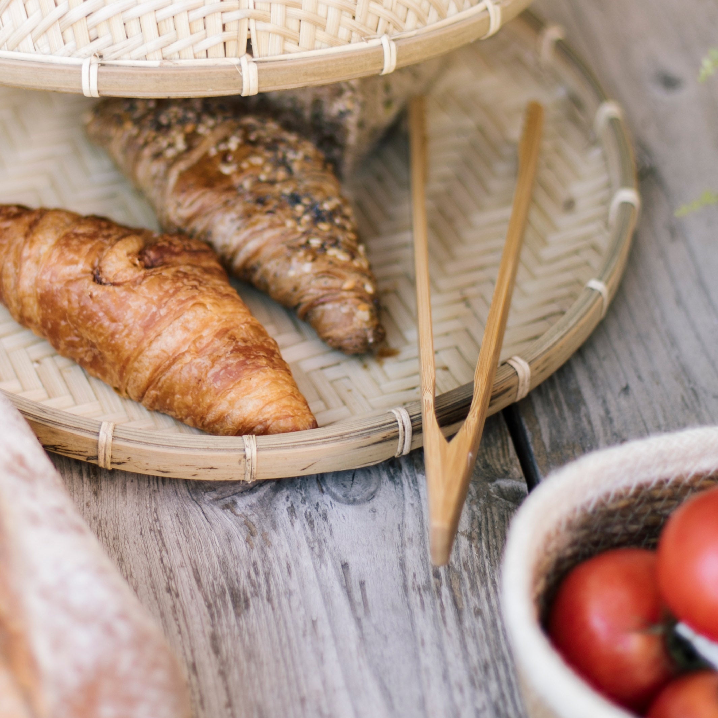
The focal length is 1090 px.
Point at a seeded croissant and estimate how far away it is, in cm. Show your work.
Location: (251, 205)
Edge pixels: (107, 100), (383, 330)
Size in pixels = √((383 − 107)² + (330 − 100)²) = 359 px
Real size ≈ 17.4 cm
Depth = focal length × real size ÷ size in pixels = 1090 × 17.4 ÷ 359 = 52.8 cm
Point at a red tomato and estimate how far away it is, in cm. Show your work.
Location: (615, 626)
Edge pixels: (599, 556), (633, 709)
Size in pixels = √((633 − 599)² + (709 − 556)²) = 157 px
Real size ≈ 5.1 cm
Depth = focal length × real size ÷ size in pixels = 1090 × 5.1 ÷ 157 = 35.4 cm
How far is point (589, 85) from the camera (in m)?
0.606
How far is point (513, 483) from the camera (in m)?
0.469
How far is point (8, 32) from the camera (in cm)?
41.8
